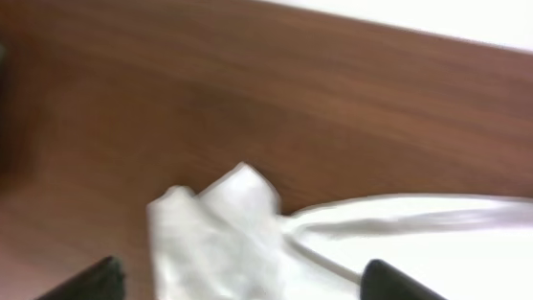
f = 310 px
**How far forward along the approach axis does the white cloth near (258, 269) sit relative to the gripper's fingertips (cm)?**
Roughly 15.8 centimeters.

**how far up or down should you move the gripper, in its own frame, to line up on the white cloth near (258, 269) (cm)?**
Down 15.1 centimeters.

